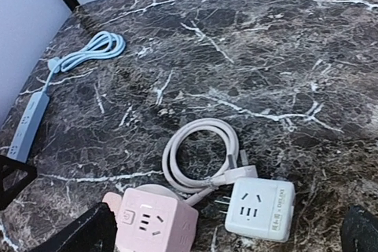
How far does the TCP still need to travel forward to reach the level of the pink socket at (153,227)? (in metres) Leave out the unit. 0.073
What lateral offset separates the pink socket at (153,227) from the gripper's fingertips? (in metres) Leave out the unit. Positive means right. -0.067
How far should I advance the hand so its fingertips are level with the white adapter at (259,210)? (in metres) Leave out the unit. 0.094
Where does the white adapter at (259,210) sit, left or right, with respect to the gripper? right
